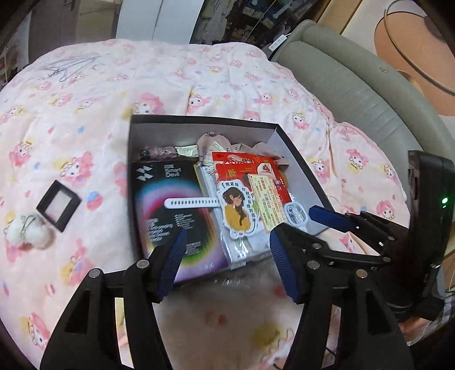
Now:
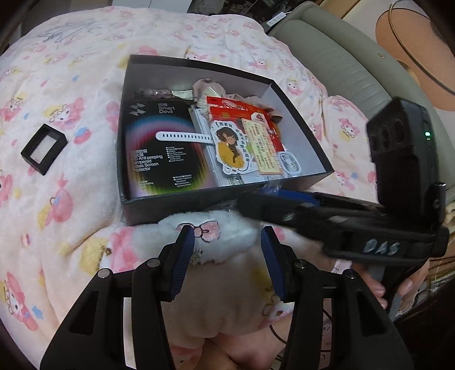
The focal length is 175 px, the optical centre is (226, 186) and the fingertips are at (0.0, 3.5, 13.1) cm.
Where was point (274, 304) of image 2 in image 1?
[272, 353]
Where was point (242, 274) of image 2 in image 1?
[243, 334]
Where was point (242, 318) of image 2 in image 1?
[243, 365]
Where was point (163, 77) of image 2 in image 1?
[167, 133]
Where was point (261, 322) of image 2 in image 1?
[260, 366]
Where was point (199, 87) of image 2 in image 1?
[204, 144]
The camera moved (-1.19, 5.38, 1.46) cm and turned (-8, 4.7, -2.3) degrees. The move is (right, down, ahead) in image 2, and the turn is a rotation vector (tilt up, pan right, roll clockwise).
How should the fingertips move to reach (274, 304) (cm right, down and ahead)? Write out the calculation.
Same point in image 1: (272, 353)
Lens distortion: too large to triangulate
Depth ≈ 12.5 cm
Right of the camera ≈ 4.3 cm
Down from the camera ≈ 10.4 cm
Offset = (right, down, depth) - fingertips = (4.3, 10.4, 12.5) - (0.0, 3.5, 13.1) = (4.3, 6.9, -0.6) cm
Is that point where the fingertips would close? no
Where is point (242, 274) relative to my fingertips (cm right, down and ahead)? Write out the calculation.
Same point in image 1: (243, 334)
Lens distortion: too large to triangulate
Depth ≈ 12.9 cm
Right of the camera ≈ 1.3 cm
Down from the camera ≈ 7.1 cm
Offset = (right, down, depth) - fingertips = (1.3, 7.1, 12.9) - (0.0, 3.5, 13.1) = (1.3, 3.6, -0.2) cm
Is that point where the fingertips would close? no
